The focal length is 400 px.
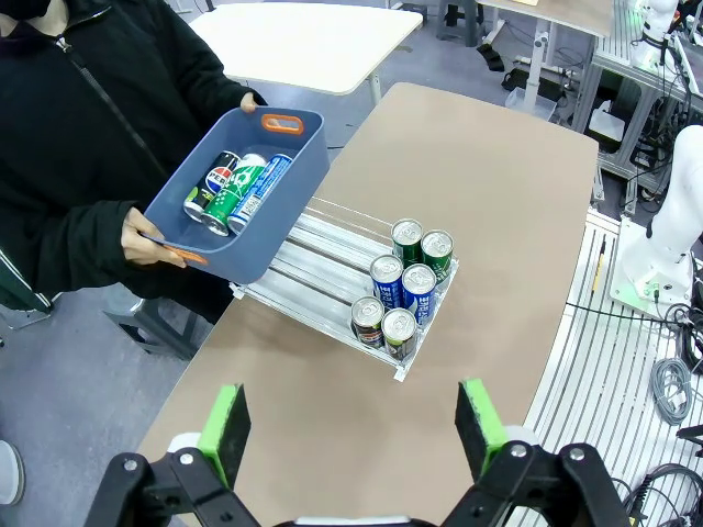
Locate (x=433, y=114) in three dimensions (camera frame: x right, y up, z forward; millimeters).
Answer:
(209, 396, 964)

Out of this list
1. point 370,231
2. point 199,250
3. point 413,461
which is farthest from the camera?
point 370,231

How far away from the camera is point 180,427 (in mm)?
656

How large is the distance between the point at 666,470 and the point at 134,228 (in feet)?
3.617

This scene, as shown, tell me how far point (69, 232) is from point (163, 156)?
236 millimetres

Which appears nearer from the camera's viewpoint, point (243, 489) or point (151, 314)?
point (243, 489)

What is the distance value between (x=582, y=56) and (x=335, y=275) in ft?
10.115

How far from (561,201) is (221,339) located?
0.779m

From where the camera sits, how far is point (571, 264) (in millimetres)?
711

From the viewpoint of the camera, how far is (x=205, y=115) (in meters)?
0.730

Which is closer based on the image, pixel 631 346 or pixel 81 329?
pixel 631 346

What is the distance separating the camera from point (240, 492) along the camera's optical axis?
1.934 ft

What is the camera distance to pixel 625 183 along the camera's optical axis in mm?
1801

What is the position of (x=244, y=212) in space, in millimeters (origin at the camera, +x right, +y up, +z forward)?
(-158, 79, 558)

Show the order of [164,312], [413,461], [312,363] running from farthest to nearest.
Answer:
[164,312], [312,363], [413,461]

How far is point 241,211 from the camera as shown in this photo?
558 mm

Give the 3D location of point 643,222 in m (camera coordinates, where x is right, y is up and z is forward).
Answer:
(1.516, 0.231, 1.665)

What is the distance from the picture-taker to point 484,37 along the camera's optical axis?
2.659 m

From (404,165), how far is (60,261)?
0.736 metres

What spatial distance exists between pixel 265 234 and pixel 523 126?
740mm

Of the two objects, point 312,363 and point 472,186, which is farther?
point 472,186

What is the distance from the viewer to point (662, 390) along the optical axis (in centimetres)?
65.0

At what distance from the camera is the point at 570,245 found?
2.401ft
